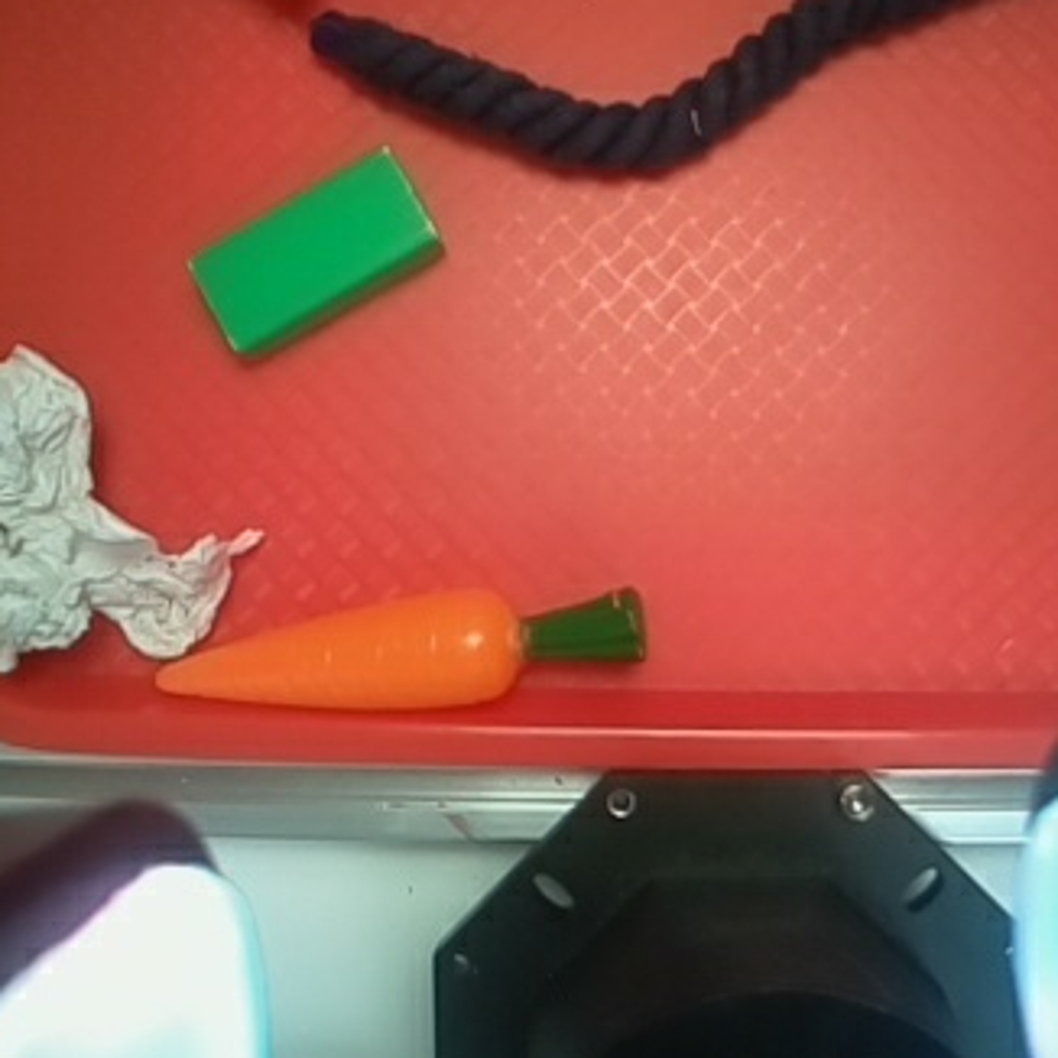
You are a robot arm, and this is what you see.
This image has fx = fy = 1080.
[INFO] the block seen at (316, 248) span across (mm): 32
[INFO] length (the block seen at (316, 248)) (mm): 62
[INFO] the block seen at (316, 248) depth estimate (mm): 281
